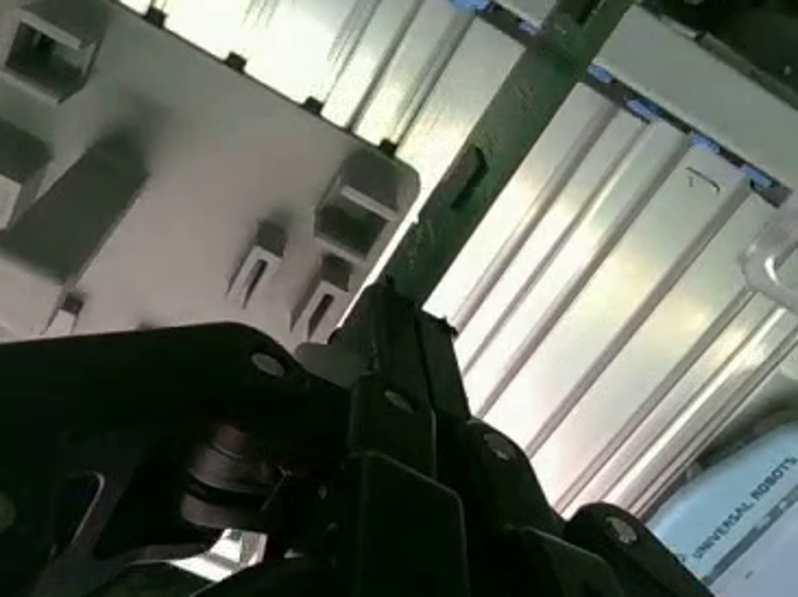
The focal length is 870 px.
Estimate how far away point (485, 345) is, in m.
0.462
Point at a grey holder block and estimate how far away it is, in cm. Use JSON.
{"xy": [27, 271], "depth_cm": 28.7}
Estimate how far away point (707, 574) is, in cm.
49.8
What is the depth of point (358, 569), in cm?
8.3
